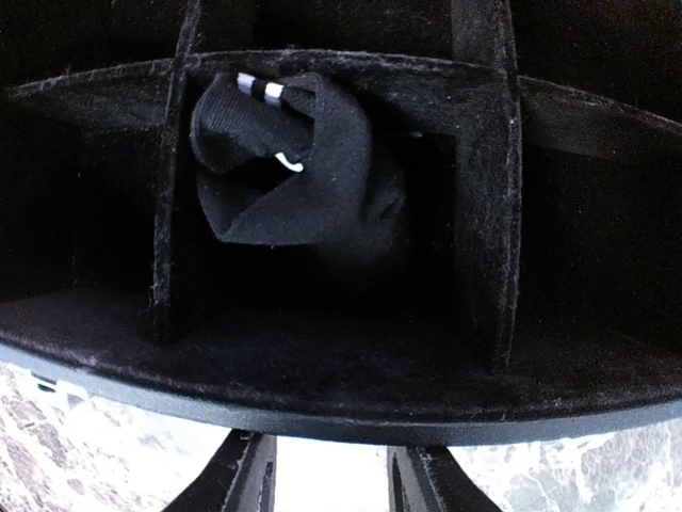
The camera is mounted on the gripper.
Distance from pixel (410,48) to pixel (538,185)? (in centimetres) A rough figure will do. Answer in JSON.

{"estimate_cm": 7}

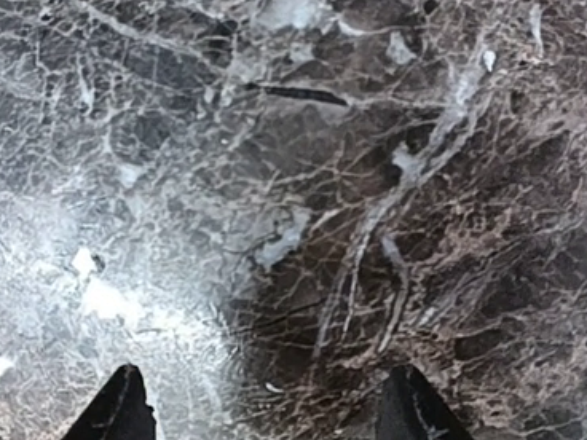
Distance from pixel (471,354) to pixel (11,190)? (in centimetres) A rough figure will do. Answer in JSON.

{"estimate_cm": 12}

